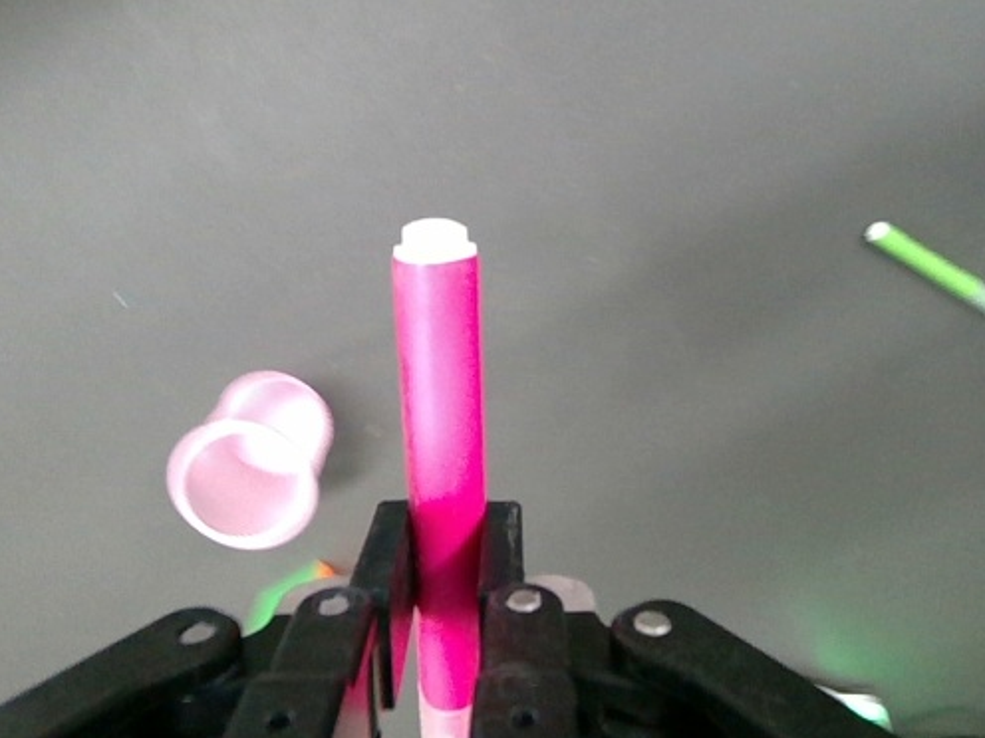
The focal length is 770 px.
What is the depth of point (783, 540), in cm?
64.3
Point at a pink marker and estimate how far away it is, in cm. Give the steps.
Pixel: (439, 403)
Opposite edges: (407, 489), (485, 486)
Size in the image = √((485 - 407)² + (489 - 486)²) = 78 px
Physical size ≈ 1.5 cm
Distance from the camera = focal length × physical size / size in the image = 770 × 1.5 / 78 = 14.8 cm
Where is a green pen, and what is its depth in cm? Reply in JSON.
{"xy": [934, 268], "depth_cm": 57.5}
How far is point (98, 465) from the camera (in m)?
0.59
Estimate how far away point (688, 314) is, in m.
0.59
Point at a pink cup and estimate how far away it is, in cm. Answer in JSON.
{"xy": [253, 459], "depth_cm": 54.7}
